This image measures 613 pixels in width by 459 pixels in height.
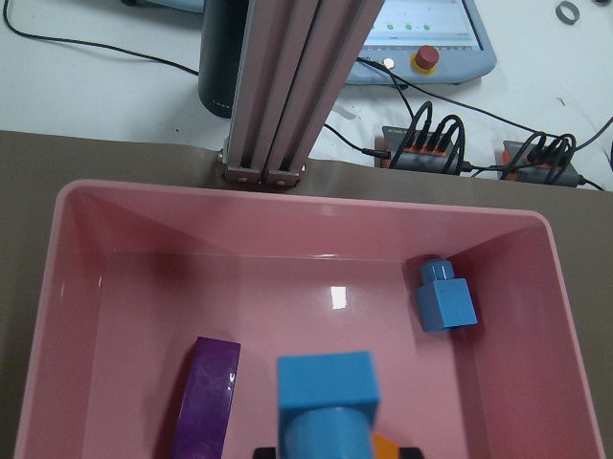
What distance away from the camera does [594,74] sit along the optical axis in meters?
0.73

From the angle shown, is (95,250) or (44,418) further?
(95,250)

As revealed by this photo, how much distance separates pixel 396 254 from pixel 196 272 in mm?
166

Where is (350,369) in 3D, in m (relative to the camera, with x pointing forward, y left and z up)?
(0.153, -0.015, -0.047)

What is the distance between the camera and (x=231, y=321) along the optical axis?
342 mm

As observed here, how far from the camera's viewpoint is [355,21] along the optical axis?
0.741 feet

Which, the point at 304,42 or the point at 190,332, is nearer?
the point at 304,42

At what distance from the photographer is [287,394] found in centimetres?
14.9

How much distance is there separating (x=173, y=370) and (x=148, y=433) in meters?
0.04

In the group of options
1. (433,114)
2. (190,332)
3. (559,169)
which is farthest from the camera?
(433,114)

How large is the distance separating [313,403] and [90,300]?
21.4 centimetres

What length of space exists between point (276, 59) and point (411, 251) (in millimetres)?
200

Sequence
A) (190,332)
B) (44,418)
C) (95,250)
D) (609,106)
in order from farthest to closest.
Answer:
(609,106), (190,332), (95,250), (44,418)

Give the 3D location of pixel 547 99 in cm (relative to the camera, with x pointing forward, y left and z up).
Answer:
(67.7, -36.6, 20.2)

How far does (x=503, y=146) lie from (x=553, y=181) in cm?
10.7

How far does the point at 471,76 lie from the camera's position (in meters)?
0.61

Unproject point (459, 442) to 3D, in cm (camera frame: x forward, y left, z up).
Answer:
(35.1, -12.0, -16.6)

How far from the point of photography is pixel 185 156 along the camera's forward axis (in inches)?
14.96

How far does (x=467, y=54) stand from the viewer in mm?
619

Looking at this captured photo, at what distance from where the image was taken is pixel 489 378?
365 millimetres

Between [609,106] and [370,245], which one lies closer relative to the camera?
[370,245]

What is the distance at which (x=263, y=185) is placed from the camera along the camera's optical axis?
0.39m

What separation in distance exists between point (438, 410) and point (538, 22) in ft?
2.26
